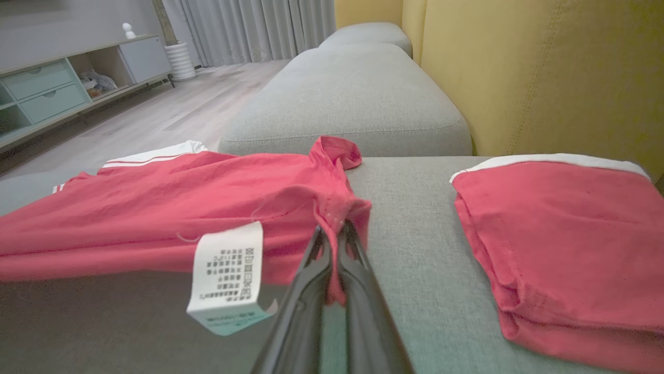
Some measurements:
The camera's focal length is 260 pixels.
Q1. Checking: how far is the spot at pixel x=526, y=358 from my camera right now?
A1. ~137 millimeters

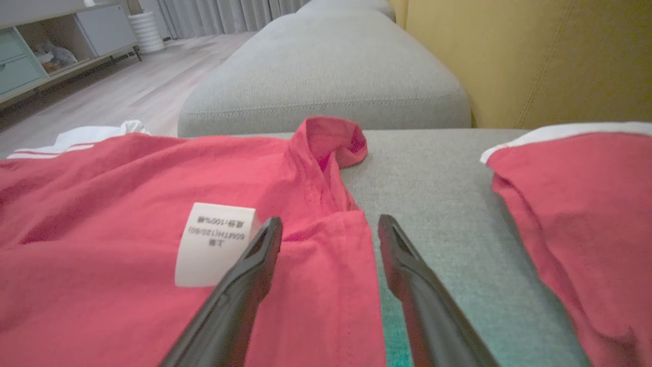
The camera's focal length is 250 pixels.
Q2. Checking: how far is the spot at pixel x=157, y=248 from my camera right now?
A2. ~126 millimeters

